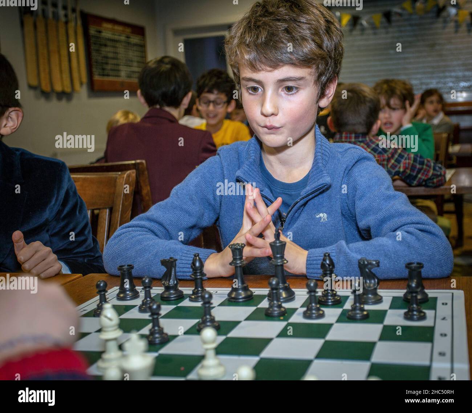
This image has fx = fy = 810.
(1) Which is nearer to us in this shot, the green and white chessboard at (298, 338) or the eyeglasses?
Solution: The green and white chessboard.
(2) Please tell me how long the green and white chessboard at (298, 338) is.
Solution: Roughly 0.49 m.
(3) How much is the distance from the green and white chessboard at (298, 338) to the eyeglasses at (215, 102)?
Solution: Roughly 2.63 m.
